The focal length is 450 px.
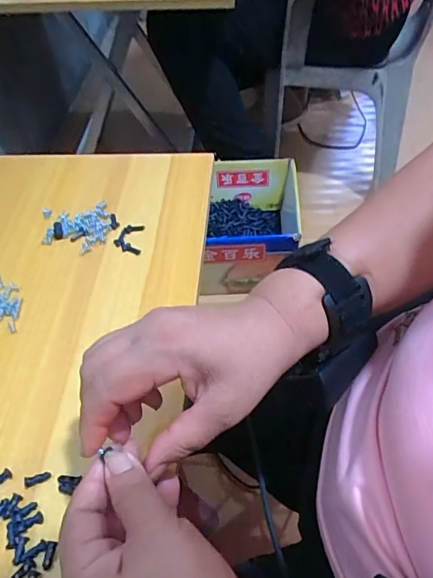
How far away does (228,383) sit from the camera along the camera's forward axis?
0.234 m

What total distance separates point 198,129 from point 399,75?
1.592 feet

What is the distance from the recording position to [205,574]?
17.5 cm

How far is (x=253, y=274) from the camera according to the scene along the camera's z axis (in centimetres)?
100.2

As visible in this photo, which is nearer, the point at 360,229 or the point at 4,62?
the point at 360,229

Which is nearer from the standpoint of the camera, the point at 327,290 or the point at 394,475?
the point at 394,475

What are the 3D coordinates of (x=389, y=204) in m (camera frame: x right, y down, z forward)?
(0.113, -0.053, 0.298)

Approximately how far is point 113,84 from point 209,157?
71.2cm

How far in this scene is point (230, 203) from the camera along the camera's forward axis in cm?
113.5

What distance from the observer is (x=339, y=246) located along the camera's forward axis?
0.943ft

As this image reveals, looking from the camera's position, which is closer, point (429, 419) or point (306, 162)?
point (429, 419)

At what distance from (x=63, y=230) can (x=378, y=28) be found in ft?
2.755

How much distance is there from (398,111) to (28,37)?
802mm

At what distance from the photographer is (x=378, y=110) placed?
108.2cm

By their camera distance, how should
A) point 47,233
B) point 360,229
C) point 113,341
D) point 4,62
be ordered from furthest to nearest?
point 4,62 → point 47,233 → point 360,229 → point 113,341

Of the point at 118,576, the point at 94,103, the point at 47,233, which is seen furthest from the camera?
the point at 94,103

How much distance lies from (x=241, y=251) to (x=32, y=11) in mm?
549

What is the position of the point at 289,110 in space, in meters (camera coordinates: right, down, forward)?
(0.216, -0.510, 1.400)

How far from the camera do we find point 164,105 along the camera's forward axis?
151.1cm

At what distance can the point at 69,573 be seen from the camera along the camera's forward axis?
0.619 feet

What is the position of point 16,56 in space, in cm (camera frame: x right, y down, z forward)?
(-39.9, -45.3, 98.4)

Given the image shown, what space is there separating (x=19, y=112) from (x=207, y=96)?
45.8cm

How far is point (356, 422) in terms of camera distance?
0.289 metres
